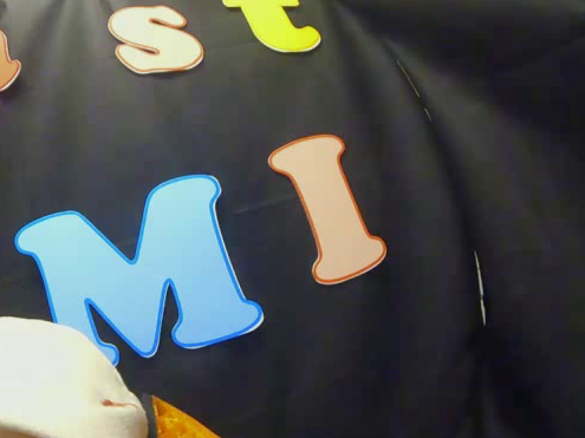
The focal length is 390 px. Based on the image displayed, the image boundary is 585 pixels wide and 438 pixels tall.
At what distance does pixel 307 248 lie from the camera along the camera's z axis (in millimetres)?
664

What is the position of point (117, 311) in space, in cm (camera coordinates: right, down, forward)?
(-26.1, 16.4, 51.7)

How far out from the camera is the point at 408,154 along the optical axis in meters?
0.790

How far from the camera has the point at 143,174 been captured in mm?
583

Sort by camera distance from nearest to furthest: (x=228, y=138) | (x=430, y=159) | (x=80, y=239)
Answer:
(x=80, y=239)
(x=228, y=138)
(x=430, y=159)

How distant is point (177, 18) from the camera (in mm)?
691

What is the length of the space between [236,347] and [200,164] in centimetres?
35.3

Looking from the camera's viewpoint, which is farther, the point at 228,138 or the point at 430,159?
the point at 430,159

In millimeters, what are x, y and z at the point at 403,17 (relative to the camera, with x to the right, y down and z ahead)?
(322, -519, 755)

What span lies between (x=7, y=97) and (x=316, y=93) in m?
0.617

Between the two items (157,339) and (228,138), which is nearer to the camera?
(157,339)

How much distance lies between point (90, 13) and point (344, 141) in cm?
61.8

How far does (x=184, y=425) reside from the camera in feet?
0.355

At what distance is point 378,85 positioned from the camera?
32.16 inches

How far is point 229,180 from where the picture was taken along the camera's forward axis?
2.090 ft

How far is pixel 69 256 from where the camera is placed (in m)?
0.505

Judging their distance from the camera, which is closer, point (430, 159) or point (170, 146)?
point (170, 146)

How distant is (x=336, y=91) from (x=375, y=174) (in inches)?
8.41

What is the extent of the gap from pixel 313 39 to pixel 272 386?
82.1 centimetres

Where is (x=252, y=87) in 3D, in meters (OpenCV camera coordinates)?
(-0.061, -0.290, 0.705)

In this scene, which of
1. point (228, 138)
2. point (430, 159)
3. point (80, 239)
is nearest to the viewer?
point (80, 239)

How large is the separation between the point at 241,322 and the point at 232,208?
21.5 centimetres

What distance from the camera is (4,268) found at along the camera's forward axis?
0.464 metres
